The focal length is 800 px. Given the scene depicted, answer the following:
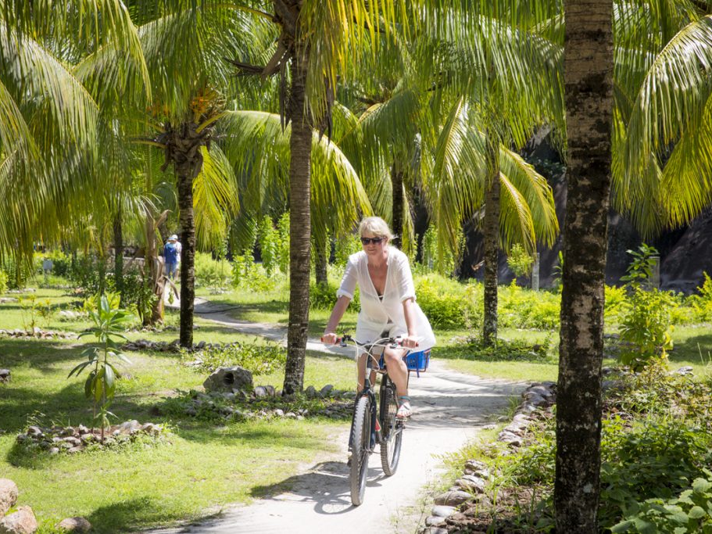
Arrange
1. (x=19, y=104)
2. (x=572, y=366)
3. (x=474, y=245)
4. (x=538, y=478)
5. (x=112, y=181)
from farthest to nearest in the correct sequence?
1. (x=474, y=245)
2. (x=112, y=181)
3. (x=19, y=104)
4. (x=538, y=478)
5. (x=572, y=366)

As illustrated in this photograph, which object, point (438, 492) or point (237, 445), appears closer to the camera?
point (438, 492)

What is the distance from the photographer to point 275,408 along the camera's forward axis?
25.2 ft

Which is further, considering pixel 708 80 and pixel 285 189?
pixel 285 189

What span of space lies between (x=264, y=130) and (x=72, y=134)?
4.18 metres

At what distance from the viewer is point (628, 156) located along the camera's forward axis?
7075 millimetres

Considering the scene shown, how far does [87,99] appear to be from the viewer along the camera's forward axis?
7483 mm

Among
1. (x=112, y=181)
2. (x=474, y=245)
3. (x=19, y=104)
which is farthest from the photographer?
(x=474, y=245)

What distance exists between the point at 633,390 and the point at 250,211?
1496 centimetres

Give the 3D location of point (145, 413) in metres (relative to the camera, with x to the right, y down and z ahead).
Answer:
(-1.98, 1.38, 7.48)

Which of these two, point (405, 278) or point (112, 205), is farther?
point (112, 205)

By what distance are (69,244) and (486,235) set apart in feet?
27.2

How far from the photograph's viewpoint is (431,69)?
8.24 meters

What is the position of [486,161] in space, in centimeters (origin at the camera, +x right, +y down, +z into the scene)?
(201, -162, 1231)

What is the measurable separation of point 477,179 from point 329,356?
349 centimetres

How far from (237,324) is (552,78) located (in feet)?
32.8

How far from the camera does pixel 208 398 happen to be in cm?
767

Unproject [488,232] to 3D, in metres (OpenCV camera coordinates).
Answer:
(2.18, -0.56, 13.10)

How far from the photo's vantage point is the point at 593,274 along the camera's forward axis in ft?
11.6

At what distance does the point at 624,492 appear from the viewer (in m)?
4.07

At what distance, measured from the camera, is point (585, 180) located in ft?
11.6

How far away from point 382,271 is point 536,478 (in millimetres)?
1633

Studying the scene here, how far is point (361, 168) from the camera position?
465 inches
